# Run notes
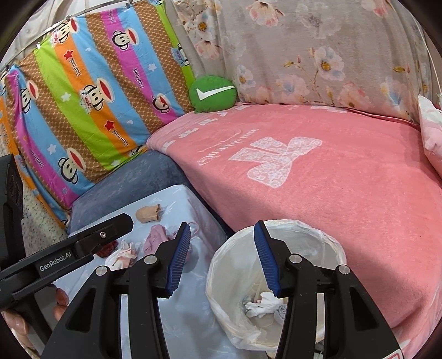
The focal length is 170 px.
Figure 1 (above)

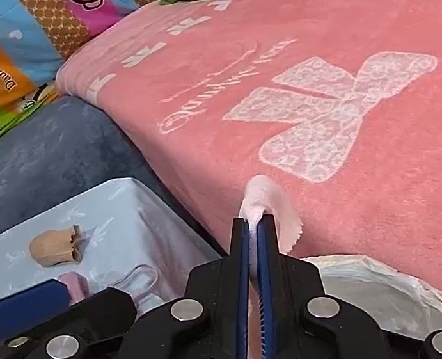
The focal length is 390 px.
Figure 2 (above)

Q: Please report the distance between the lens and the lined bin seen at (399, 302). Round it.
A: Approx. 32 cm.
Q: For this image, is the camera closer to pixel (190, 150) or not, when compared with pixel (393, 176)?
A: Nope.
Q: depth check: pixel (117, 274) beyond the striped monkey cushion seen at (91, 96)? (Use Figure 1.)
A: Nope.
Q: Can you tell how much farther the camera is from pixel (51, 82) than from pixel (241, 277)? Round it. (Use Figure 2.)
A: Approx. 103 cm.
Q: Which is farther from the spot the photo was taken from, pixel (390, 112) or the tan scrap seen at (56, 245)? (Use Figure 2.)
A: The tan scrap seen at (56, 245).
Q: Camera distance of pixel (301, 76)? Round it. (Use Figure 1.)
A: Approx. 67 cm.
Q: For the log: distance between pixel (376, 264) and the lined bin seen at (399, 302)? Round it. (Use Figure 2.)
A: Approx. 5 cm.
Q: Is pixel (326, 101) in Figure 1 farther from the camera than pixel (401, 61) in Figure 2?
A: Yep.
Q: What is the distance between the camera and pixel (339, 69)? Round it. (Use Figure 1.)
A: Approx. 49 cm.
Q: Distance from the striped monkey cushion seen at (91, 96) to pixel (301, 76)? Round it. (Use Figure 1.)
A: Approx. 118 cm.
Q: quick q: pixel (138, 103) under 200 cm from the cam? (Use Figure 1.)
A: Yep.
